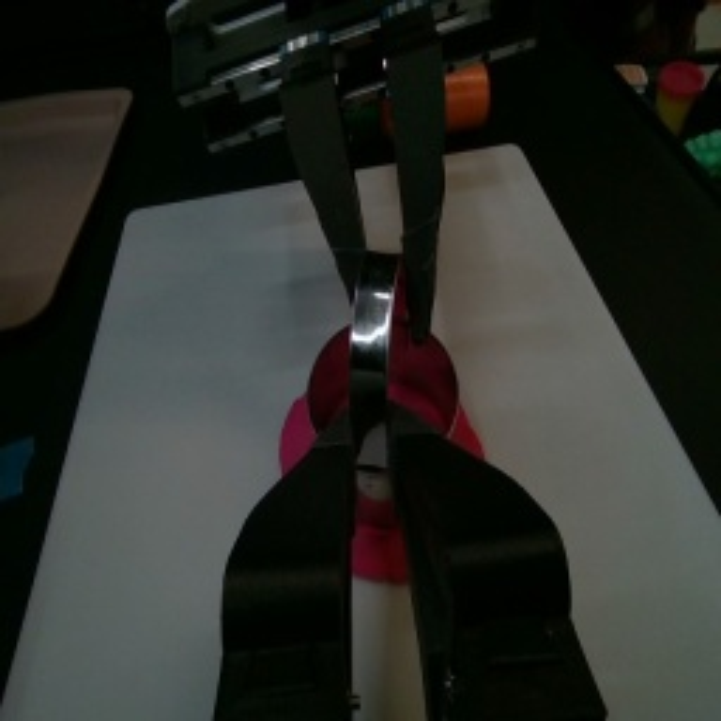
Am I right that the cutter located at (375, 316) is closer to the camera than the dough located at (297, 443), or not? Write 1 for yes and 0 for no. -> 1
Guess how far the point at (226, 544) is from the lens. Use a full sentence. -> The point at (226, 544) sits 6.7 inches from the camera.
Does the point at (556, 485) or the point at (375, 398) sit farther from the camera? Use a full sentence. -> Of the point at (556, 485) and the point at (375, 398), the one sitting further away is the point at (556, 485).
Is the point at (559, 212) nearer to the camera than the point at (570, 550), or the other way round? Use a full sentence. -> Of the point at (559, 212) and the point at (570, 550), the one nearer the lens is the point at (570, 550).
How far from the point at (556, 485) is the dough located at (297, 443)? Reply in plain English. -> Straight-line distance, the dough located at (297, 443) to the point at (556, 485): 4.1 inches.
